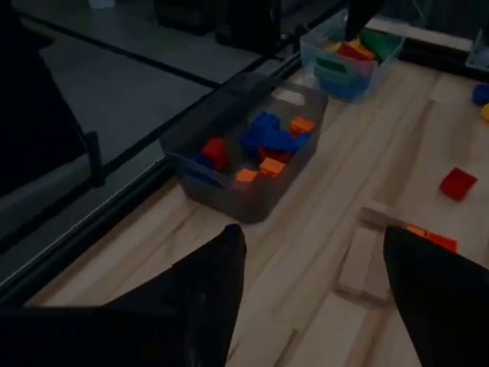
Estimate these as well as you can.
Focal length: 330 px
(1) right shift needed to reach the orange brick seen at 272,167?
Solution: no
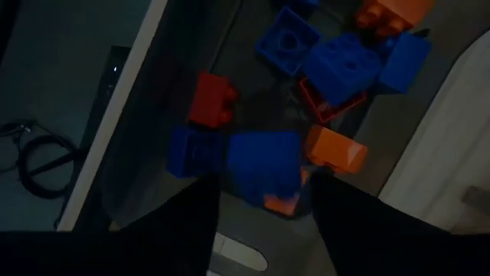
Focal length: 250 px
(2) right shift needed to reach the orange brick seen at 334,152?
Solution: yes
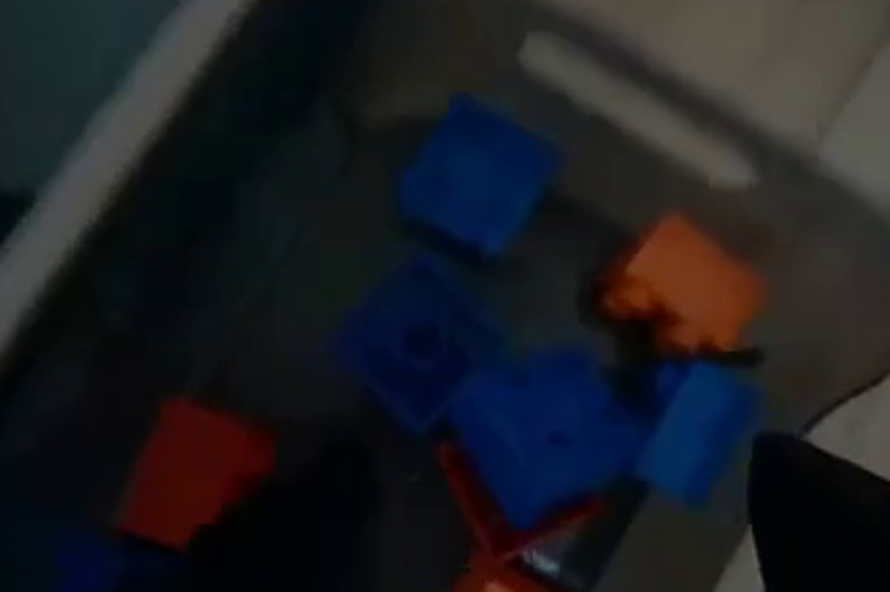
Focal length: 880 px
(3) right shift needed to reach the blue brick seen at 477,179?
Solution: no
